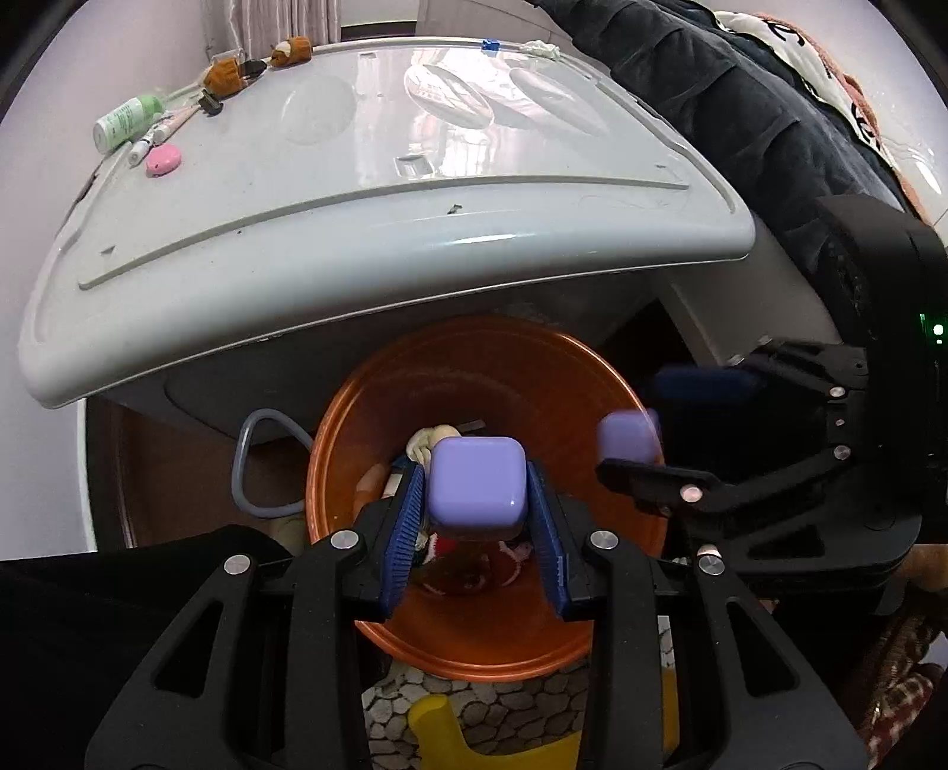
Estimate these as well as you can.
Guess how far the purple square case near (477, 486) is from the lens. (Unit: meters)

Depth: 0.109 m.

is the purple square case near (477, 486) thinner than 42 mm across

yes

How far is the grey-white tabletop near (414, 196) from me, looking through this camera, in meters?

It's about 0.185 m away.

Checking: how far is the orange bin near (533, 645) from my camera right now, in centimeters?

It's 20.2 cm away.

